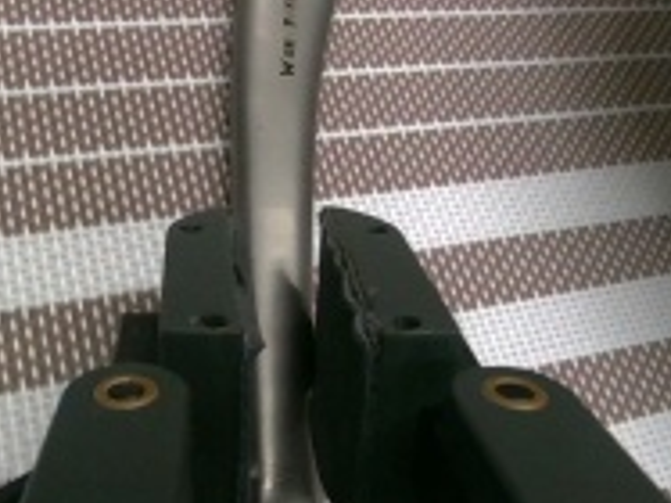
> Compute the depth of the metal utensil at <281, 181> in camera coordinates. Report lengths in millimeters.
108 mm.
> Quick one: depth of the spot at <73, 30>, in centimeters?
12.6 cm.
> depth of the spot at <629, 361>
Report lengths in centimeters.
13.5 cm.
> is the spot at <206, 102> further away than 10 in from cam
Nope.
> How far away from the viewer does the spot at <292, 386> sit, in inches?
3.8 in.
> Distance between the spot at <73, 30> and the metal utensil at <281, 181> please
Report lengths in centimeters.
4.8 cm.
